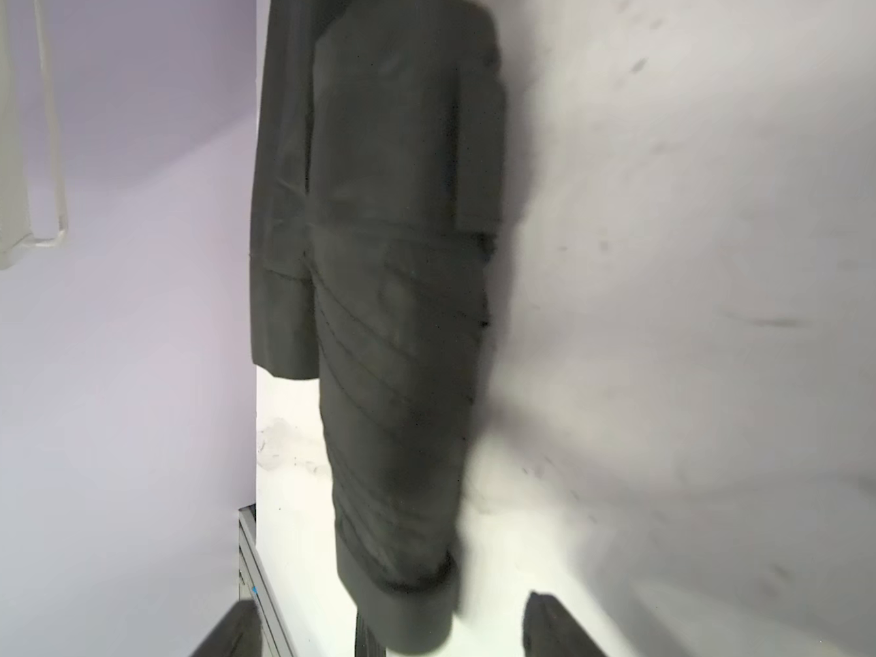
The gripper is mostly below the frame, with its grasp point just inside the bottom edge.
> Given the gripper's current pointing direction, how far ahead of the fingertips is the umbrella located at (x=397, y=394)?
Close to 37 mm.
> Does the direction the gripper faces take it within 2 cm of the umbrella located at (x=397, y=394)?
No.
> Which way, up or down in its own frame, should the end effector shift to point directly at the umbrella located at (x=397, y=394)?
Shift up.
